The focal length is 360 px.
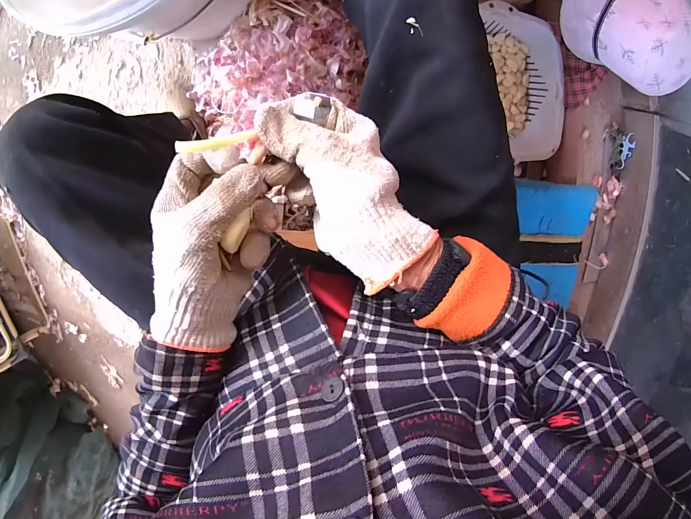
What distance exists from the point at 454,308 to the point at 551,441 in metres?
0.11

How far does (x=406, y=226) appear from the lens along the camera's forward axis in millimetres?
218

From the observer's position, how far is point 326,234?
23.5 cm

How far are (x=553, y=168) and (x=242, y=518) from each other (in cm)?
73.2

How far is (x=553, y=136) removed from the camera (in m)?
0.57

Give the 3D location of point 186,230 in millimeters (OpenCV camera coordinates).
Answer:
(-97, -18, 205)

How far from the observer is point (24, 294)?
94.0cm

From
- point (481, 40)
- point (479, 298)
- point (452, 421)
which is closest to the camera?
point (452, 421)

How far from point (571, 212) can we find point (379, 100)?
1.268 ft

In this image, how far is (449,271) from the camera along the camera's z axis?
0.23 meters

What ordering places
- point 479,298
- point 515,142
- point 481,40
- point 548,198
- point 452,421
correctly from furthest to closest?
1. point 515,142
2. point 548,198
3. point 481,40
4. point 479,298
5. point 452,421

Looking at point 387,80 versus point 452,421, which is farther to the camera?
point 387,80

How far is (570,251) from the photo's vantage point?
1.703 feet

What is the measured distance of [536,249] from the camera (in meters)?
0.52

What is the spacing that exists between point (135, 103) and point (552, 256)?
81.4cm

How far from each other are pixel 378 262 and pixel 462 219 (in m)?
0.12

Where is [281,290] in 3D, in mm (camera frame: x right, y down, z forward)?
(-48, 24, 273)

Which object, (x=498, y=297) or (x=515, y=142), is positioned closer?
(x=498, y=297)

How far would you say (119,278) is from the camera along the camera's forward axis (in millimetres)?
275

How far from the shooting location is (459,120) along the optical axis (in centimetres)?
26.6

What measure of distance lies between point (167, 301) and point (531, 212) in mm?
499

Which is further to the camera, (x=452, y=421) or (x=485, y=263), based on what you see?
(x=485, y=263)

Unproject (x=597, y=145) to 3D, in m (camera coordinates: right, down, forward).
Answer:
(0.491, -0.200, 0.538)
